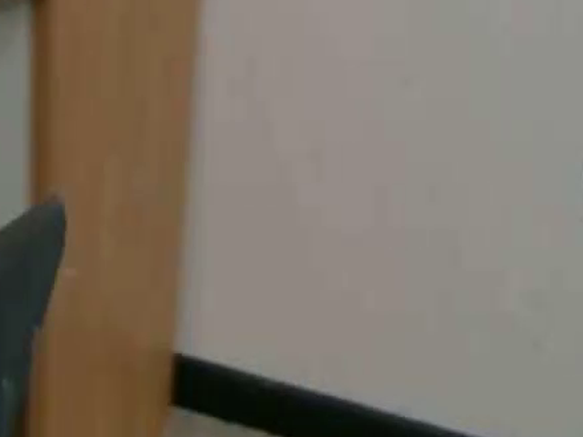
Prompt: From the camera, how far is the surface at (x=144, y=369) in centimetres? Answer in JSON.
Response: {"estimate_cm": 67.1}

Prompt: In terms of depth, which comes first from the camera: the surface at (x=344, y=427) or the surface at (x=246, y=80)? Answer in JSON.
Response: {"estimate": "surface at (x=246, y=80)"}

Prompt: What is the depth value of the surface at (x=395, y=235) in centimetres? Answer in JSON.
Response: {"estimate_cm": 75.8}

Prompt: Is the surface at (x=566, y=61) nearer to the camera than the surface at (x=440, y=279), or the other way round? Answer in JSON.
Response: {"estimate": "surface at (x=566, y=61)"}

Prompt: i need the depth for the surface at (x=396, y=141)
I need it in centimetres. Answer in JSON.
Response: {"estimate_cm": 71.8}

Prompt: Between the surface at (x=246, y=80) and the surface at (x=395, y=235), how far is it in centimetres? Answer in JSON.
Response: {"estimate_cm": 21.9}

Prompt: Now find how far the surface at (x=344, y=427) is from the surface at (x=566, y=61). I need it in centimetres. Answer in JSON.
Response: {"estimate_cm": 43.0}

